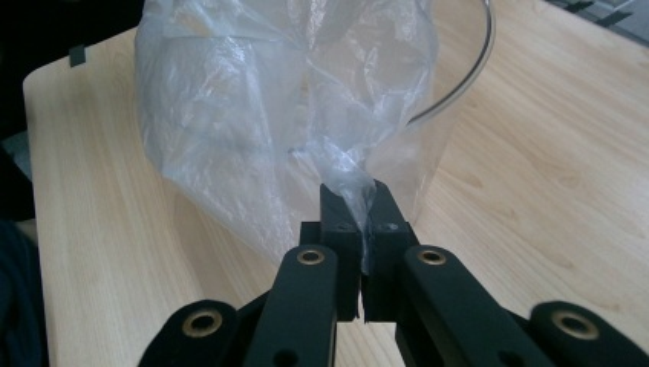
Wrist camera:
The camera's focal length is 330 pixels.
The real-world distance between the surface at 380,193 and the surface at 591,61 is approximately 36.6 cm.
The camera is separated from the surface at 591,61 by 33.5 cm.
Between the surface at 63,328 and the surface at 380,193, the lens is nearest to the surface at 380,193.
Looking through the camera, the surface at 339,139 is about 12.1 cm away.
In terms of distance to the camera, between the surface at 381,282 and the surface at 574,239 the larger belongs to the surface at 574,239.
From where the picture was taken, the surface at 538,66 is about 34.0 cm away.
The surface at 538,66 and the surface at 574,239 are 19.2 cm apart.
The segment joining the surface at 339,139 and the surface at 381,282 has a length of 5.7 cm.
